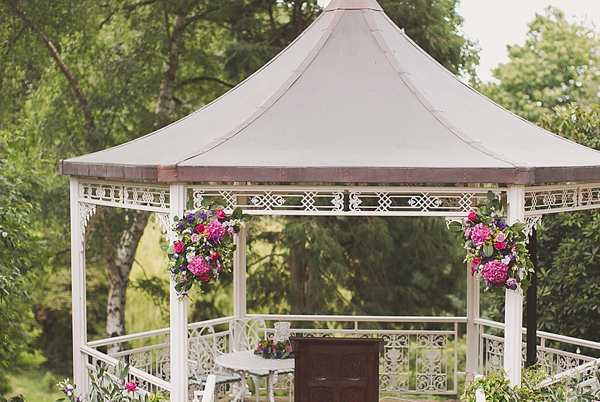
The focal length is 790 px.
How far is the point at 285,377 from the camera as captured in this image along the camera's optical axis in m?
10.1

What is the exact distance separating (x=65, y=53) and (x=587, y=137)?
9093mm

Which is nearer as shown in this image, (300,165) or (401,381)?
(300,165)

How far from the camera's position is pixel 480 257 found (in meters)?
6.03

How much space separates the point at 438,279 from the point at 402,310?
3.03 feet

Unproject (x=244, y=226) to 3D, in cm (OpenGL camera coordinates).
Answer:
(-58, -27, -829)

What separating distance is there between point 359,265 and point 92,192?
785cm

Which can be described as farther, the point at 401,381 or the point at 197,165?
the point at 401,381

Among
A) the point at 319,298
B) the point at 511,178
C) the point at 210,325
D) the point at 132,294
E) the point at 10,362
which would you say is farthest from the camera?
the point at 132,294

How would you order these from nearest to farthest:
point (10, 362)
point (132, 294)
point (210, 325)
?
point (210, 325)
point (10, 362)
point (132, 294)

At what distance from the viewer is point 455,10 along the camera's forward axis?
1619 centimetres

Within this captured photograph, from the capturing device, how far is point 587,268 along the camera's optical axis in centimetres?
953

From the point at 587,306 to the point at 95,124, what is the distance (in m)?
8.98

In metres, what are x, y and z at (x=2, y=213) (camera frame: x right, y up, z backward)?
(-3.29, -0.15, -8.92)

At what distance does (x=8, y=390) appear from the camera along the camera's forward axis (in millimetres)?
11681

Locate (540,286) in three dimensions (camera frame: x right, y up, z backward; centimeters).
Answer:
(308, -110, -992)

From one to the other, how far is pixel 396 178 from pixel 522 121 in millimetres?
2253

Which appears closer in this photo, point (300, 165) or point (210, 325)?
point (300, 165)

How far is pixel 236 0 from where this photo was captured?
14149 millimetres

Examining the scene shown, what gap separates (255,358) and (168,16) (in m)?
8.84

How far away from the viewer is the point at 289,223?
44.4 feet

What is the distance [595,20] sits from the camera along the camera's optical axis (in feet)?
79.5

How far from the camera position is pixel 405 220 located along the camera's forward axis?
14.8m
